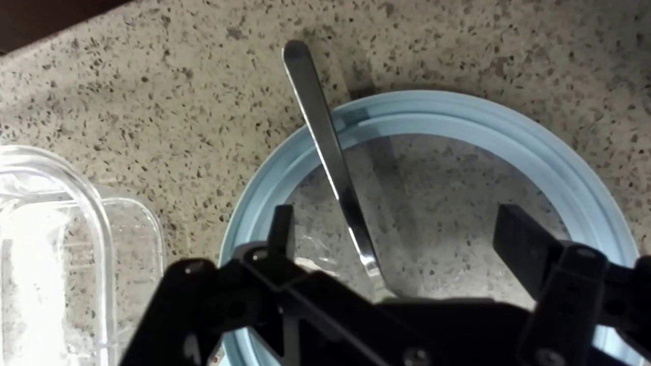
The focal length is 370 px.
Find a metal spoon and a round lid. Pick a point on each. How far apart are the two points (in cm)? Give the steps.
Metal spoon: pixel (325, 137), depth ≈ 17.5 cm
Round lid: pixel (427, 103), depth ≈ 17.9 cm
Gap in the image plane ≈ 5.2 cm
Depth gap = 17.9 - 17.5 = 0.4 cm
Total distance = sqrt(gap in the image plane^2 + depth gap^2) = sqrt(5.2^2 + 0.4^2) = 5.2 cm
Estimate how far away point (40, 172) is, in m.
0.151
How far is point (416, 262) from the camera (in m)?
0.186
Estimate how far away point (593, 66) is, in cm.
17.8
